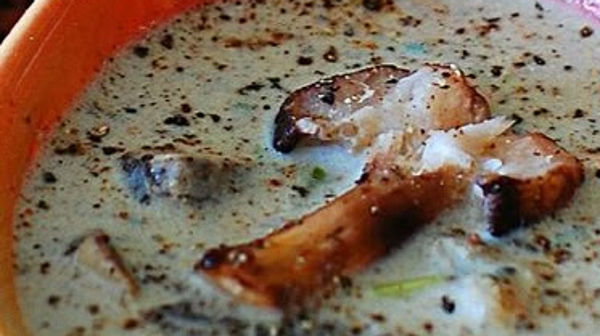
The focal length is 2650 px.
distance the mushroom stem at pixel (332, 237) to point (578, 124) ... 0.053 meters
camera depth of point (544, 221) ... 0.387 meters
the mushroom stem at pixel (332, 237) camera depth ... 0.376 meters
Euclidean point (544, 221)–point (587, 116) ... 0.030 meters
point (587, 116) z distance from camera ... 0.412 meters
viewer distance to point (578, 124) ... 0.410 meters
range to point (454, 270) ... 0.379 meters
